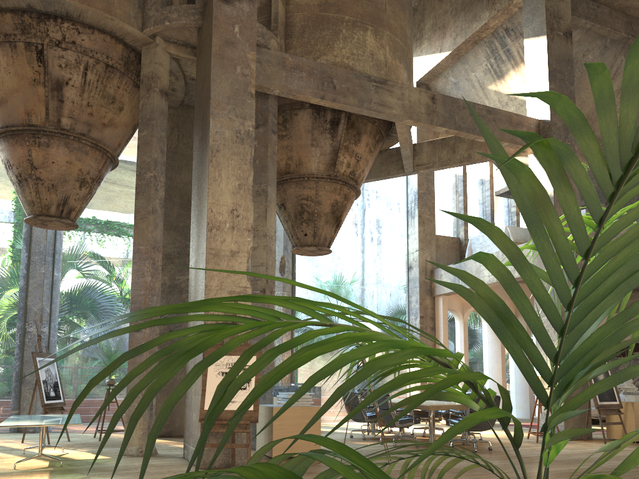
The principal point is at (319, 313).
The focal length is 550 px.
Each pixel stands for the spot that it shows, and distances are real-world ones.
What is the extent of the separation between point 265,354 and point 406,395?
57.8 m

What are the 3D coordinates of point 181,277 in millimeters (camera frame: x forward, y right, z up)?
(10451, -2622, 682)

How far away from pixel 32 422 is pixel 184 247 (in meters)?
4.54

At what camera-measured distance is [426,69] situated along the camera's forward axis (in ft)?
48.9

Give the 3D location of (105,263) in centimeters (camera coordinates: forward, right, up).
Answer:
(4575, -1783, 418)

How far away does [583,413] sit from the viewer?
10.4 meters

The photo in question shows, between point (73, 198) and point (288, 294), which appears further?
point (288, 294)

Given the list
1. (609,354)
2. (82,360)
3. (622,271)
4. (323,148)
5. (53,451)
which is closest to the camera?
(622,271)

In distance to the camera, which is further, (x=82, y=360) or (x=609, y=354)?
(x=82, y=360)

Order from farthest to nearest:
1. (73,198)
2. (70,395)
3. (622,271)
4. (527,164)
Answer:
(70,395) → (527,164) → (73,198) → (622,271)

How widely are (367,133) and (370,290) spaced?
156 feet

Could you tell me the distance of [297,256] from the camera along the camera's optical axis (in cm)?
5509

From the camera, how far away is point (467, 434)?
9427 mm

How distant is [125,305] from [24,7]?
38778 mm

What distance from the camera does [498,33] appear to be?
13012 mm

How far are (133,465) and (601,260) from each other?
7.38 meters

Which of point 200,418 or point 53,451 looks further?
point 53,451

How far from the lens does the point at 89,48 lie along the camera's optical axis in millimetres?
8283

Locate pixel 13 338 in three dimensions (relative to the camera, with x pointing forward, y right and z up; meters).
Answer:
(41.25, -23.02, -1.91)

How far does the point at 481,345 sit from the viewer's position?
61.0 m

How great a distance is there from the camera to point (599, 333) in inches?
20.6

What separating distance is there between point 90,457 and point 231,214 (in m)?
3.96

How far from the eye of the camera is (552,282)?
49 centimetres
